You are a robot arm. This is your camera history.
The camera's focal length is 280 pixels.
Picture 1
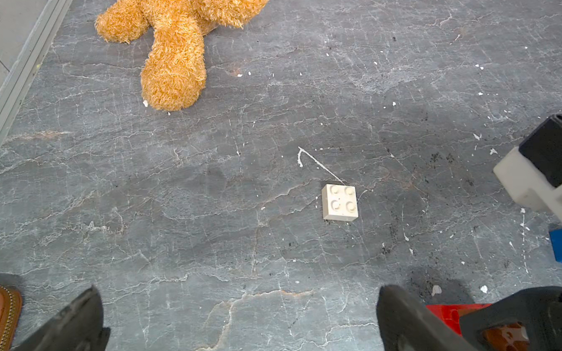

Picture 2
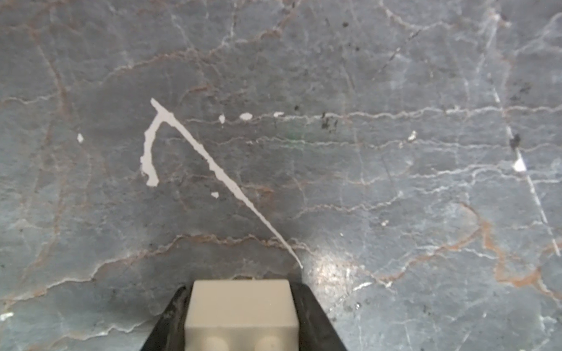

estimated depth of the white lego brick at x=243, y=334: 8.0 centimeters
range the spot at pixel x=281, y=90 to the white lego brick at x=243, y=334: 6.5 centimeters
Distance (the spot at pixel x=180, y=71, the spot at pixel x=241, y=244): 5.5 centimeters
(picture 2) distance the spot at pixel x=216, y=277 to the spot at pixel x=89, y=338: 4.9 centimeters
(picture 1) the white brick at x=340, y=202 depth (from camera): 31.1 centimeters
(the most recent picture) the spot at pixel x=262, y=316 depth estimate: 8.3 centimeters
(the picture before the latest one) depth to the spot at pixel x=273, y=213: 31.3 centimeters
